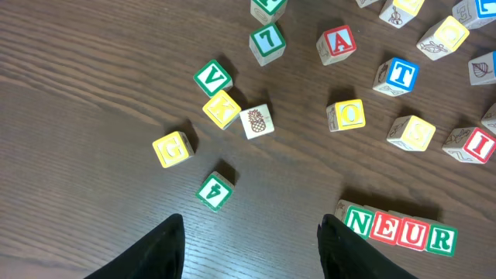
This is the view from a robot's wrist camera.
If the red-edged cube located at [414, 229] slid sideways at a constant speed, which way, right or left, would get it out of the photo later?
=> left
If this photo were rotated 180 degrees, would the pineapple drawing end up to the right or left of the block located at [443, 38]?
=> right
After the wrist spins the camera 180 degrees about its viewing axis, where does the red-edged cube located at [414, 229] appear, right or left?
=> left
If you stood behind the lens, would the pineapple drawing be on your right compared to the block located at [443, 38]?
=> no
